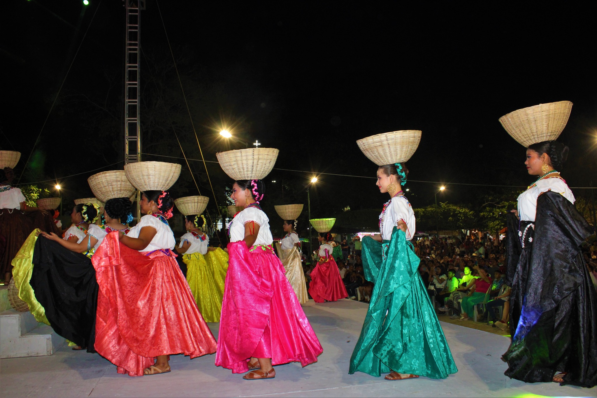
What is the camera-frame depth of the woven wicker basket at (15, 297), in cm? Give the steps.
Edge pixels: (10, 278), (28, 311)
True span across the line of sight ~ 43.7 cm
Apparent span = sqrt((28 - 10)**2 + (311 - 278)**2) = 38 px
Focal length ~ 430 px
Distance = focal length * true span / apparent span = 430 * 43.7 / 38 = 494.5 cm
